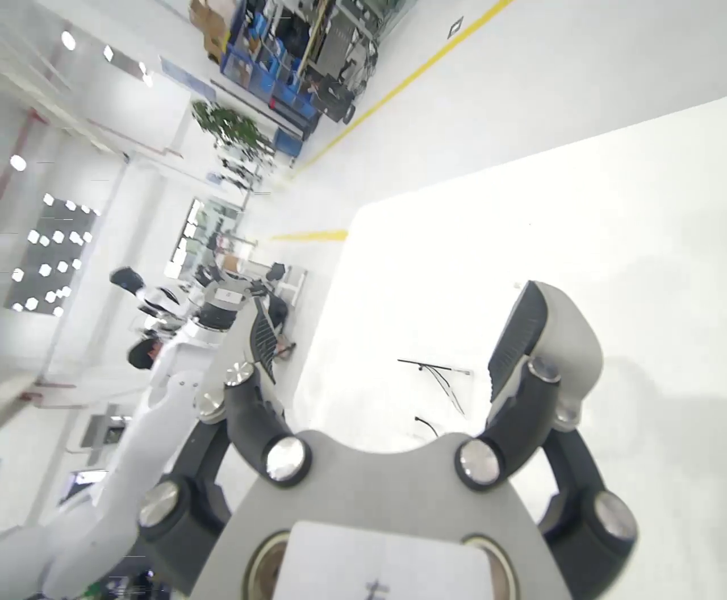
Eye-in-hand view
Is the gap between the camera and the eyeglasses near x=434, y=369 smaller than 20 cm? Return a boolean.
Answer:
false
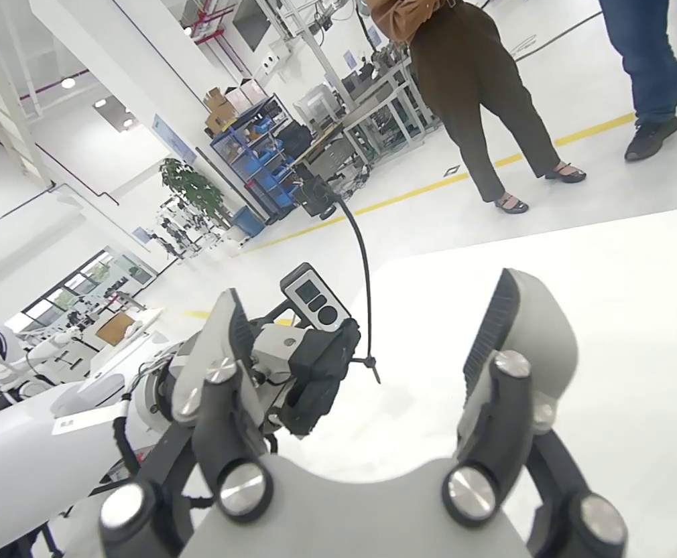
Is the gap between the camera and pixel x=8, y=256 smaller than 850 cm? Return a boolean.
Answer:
true
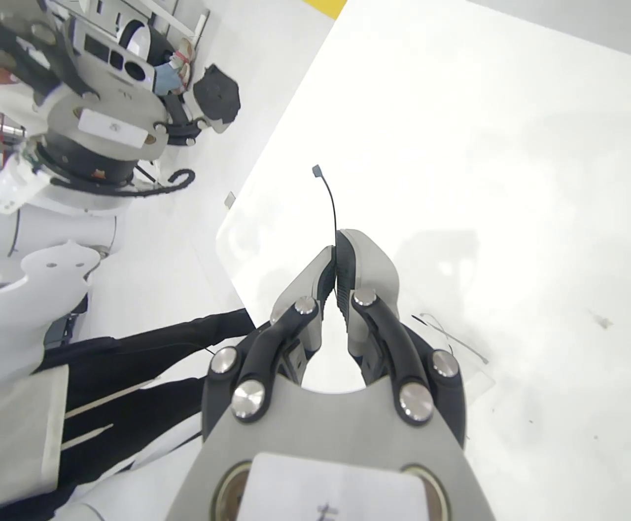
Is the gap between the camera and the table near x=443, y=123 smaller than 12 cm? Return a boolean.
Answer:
false
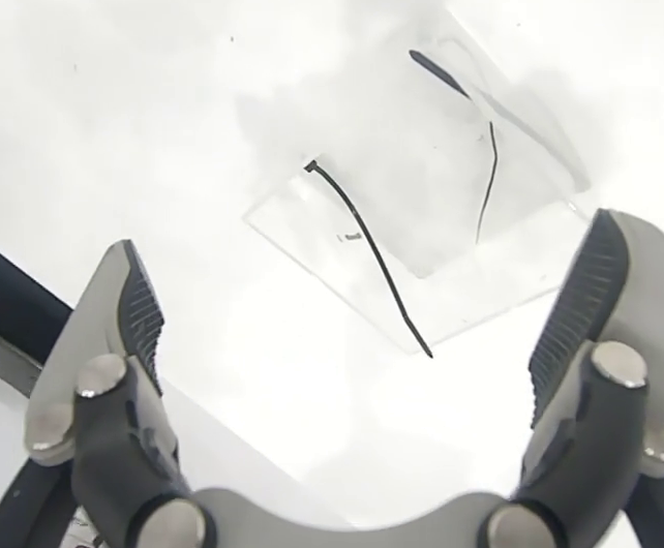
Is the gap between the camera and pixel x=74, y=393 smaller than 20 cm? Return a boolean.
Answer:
true
